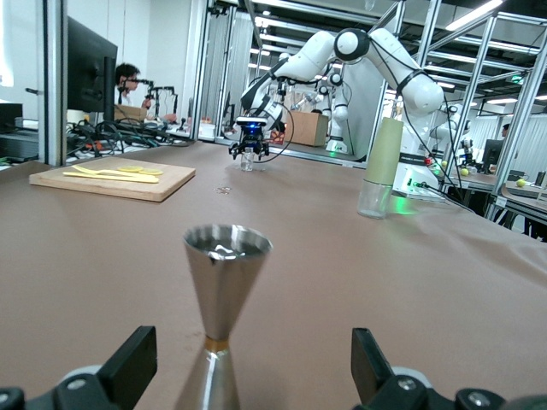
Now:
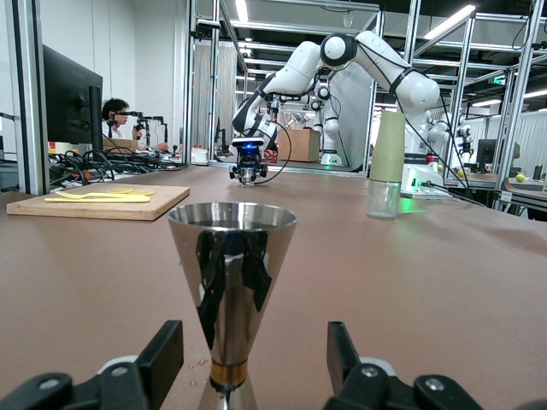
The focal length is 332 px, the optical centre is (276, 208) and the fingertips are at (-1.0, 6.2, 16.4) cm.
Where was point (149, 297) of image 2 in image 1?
[156, 276]
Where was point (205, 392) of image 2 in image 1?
[198, 355]
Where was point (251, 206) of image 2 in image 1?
[241, 231]
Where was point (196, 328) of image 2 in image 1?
[193, 306]
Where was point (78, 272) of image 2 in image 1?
[96, 248]
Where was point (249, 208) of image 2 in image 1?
[240, 233]
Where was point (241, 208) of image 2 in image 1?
[234, 231]
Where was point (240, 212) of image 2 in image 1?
[233, 233]
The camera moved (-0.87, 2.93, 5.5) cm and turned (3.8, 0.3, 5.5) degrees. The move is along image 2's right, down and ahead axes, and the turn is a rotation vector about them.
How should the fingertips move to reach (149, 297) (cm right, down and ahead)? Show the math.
In image 1: (156, 276)
Lens distortion: small
Without the rotation = (156, 276) rotated by (-3.8, -0.3, -5.5) degrees = (160, 311)
Parallax in y = 311 - 297 = 14 px
Pixels from centre = 311 - 208 = 103 px
Depth = (focal length × move down - pixels from centre × move ahead) / parallax = (332 × 2.93 - 103 × 5.5) / 14 = (972.76 - 566.5) / 14 = 406.26 / 14 = 29.0 cm
Right of the camera = (x - centre x) × depth / focal length = (149 - 276) × 29.0 / 332 = -11.1 cm
Down from the camera = (y - centre y) × depth / focal length = (297 - 208) × 29.0 / 332 = 7.8 cm
From the fingertips = (right, down, depth) - fingertips = (-11.1, 7.8, 29.0) - (-1.0, 6.2, 16.4) = (-10.1, 1.6, 12.6) cm
Between the fingers? no
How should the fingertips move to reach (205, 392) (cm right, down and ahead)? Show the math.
In image 1: (198, 355)
Lens distortion: small
Without the rotation = (198, 355) rotated by (-3.8, -0.3, -5.5) degrees = (210, 390)
Parallax in x = 210 - 205 = 5 px, too small to triangulate
Depth ≈ 17.0 cm
Right of the camera = (x - centre x) × depth / focal length = (205 - 276) × 17.0 / 332 = -3.6 cm
Down from the camera = (y - centre y) × depth / focal length = (392 - 208) × 17.0 / 332 = 9.4 cm
From the fingertips = (right, down, depth) - fingertips = (-3.6, 9.4, 17.0) - (-1.0, 6.2, 16.4) = (-2.6, 3.2, 0.6) cm
Between the fingers? no
